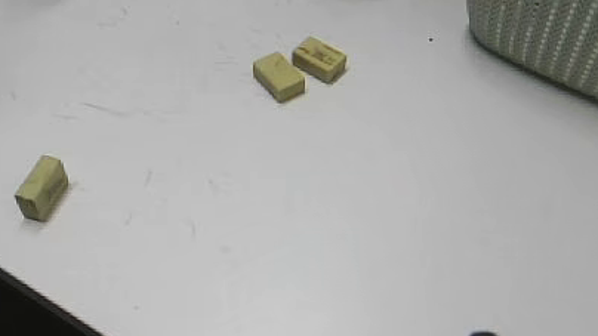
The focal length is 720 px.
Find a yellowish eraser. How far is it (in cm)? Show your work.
Pixel: (45, 185)
Endpoints: (25, 215), (60, 161)
Apparent span = √((60 - 25)² + (215 - 161)²) = 64 px
Real span ≈ 3.5 cm
Distance = focal length · real span / apparent span = 720 · 3.5 / 64 = 39.4 cm
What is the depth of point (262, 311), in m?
0.383
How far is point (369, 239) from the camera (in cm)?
41.2
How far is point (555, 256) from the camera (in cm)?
40.9
